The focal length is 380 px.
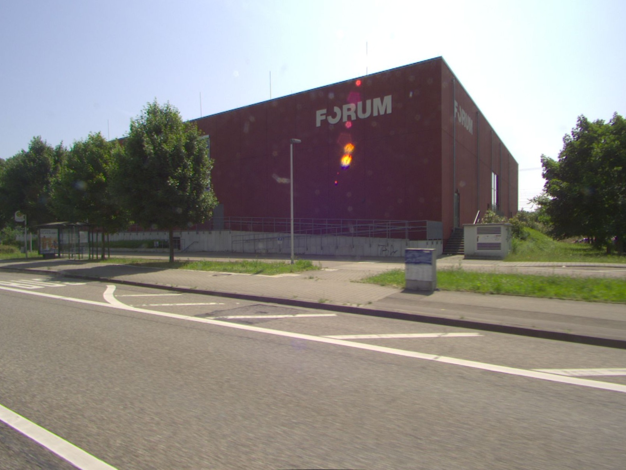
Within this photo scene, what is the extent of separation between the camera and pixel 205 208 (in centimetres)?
2093

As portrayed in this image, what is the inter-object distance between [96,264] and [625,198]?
29.2 meters

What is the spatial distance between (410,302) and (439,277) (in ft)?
10.2

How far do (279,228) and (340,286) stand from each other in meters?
20.6

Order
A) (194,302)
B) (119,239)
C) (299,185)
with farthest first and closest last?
(119,239) → (299,185) → (194,302)

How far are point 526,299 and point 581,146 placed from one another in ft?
62.7

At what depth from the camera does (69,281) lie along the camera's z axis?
606 inches

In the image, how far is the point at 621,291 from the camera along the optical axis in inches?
330

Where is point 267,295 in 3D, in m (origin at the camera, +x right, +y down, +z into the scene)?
(-1.26, 1.59, 10.53)

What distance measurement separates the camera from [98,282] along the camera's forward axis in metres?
15.1

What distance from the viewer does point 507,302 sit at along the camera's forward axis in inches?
342

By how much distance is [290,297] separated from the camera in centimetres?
1009

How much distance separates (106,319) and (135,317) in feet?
1.79

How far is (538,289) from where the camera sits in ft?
30.7

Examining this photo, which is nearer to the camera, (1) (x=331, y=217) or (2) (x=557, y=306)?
(2) (x=557, y=306)

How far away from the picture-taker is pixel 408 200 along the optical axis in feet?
83.7

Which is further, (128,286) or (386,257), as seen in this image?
(386,257)

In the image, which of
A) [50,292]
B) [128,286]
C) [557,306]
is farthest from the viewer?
[128,286]

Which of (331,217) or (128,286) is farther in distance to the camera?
(331,217)

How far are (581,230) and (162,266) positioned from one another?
79.6ft

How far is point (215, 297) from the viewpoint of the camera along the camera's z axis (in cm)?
1117

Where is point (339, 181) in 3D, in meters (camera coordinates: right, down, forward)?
(1.95, -3.82, 28.50)

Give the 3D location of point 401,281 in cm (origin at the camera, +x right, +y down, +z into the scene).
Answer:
(266, 135, 1146)
